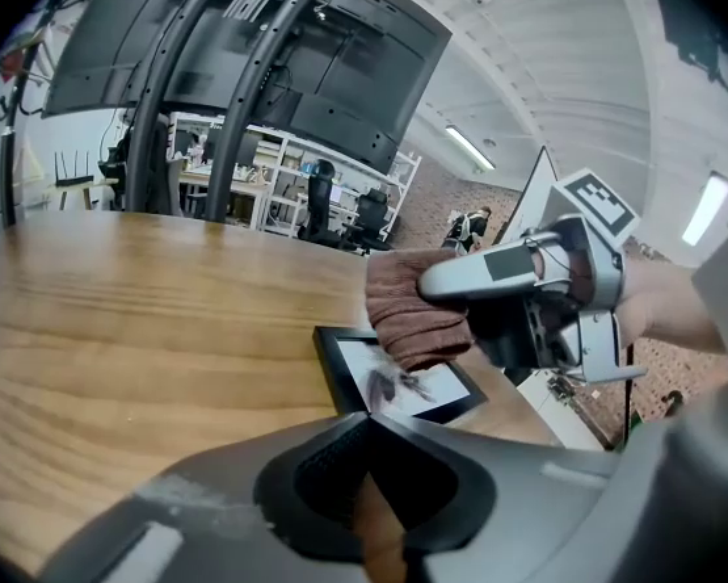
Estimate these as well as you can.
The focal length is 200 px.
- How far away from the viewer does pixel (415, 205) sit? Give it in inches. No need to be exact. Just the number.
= 182
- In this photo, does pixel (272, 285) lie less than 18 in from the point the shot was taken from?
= yes
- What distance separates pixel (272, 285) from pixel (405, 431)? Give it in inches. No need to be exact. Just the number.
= 8
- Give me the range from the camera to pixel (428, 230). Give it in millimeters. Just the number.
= 4540
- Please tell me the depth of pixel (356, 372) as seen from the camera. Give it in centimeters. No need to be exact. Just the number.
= 14
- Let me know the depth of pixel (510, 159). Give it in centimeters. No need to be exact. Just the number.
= 270
